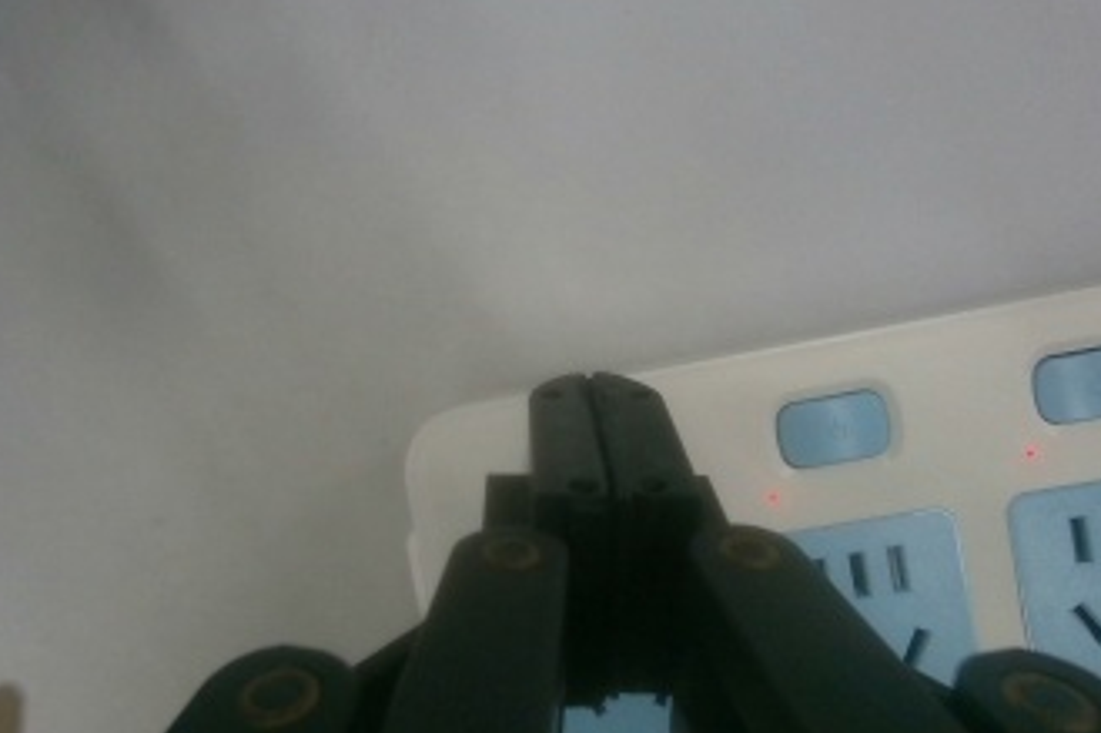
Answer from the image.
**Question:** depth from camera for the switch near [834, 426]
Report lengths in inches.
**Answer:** 4.8 inches, roughly.

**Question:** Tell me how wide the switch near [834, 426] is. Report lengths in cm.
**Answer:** I'd estimate 1.1 centimeters.

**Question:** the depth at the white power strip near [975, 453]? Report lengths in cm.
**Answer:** I'd estimate 11.9 centimeters.

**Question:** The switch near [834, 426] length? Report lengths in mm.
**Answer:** I'd put the switch near [834, 426] at 19 millimeters.

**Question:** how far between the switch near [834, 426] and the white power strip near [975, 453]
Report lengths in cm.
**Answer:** I get 2.3 centimeters.

